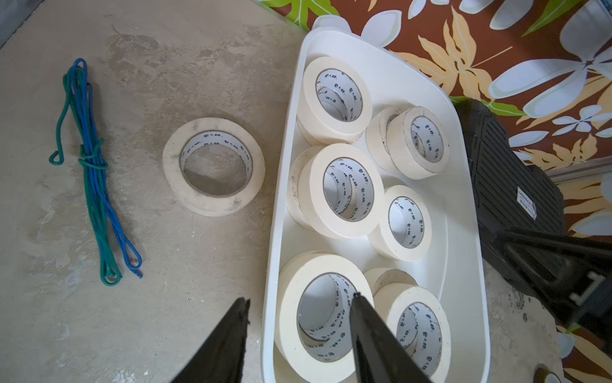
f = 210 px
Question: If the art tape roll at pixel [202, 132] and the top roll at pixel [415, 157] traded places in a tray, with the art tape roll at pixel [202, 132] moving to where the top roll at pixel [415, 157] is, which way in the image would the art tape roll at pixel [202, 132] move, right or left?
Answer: right

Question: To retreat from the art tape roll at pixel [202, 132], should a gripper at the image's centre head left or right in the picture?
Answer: right

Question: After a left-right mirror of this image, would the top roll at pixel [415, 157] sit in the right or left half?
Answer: left

